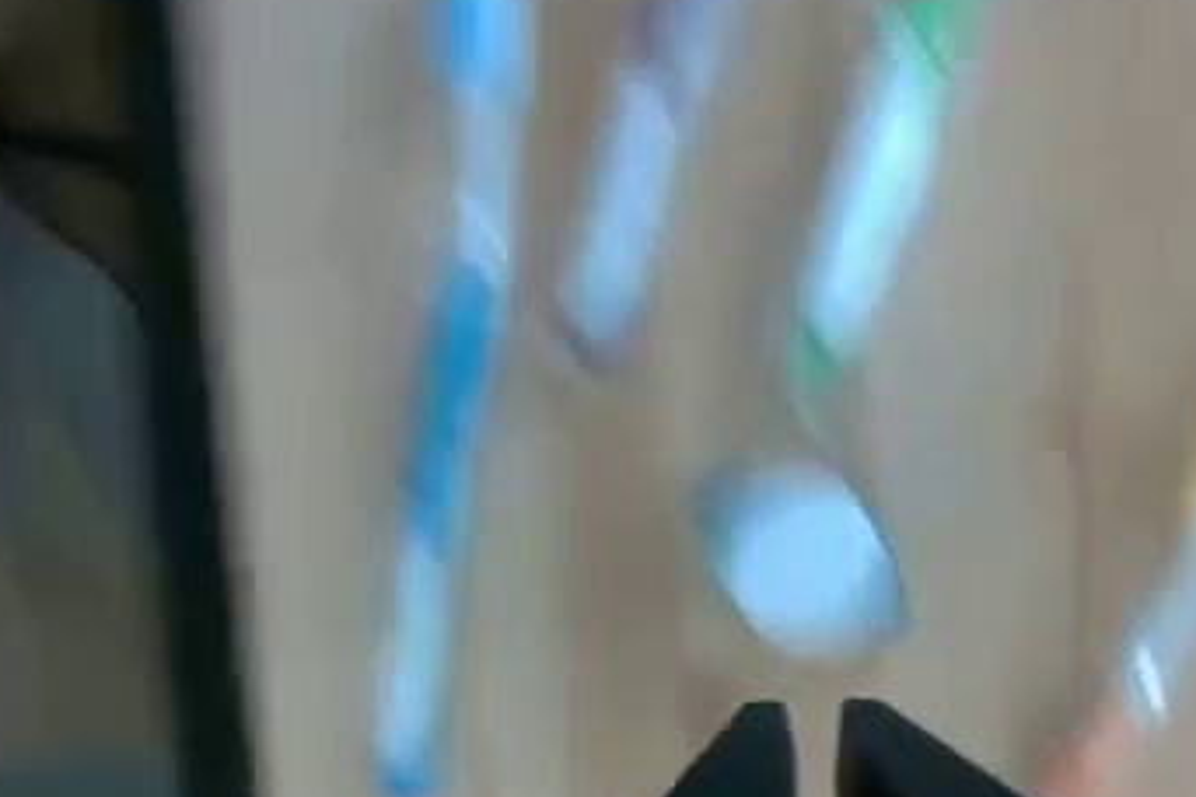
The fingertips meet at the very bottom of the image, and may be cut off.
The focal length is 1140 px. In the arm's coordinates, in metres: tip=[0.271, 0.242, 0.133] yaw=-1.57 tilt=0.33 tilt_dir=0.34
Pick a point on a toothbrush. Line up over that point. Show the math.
Toothbrush: pixel (487, 19)
Spot straight below the gripper: (849, 620)
Error right in the picture ≈ -0.078 m
Error up in the picture ≈ 0.132 m
Picture right, in the arm's axes = (cos(yaw), sin(yaw)) = (cos(-1.57), sin(-1.57)) = (0.001, -1.000)
Picture up, in the arm's axes = (-sin(yaw), cos(yaw)) = (1.000, 0.001)
Move = error right * picture right + error up * picture up = -0.078 * (0.001, -1.000) + 0.132 * (1.000, 0.001) = (0.132, 0.078) m
New position = tip + move = (0.271, 0.242) + (0.132, 0.078) = (0.403, 0.320) m
Length of the move = sqrt(0.132^2 + 0.078^2) = 0.153 m
Lined up already (within 0.02 m)? 0.153 >= 0.02, so no
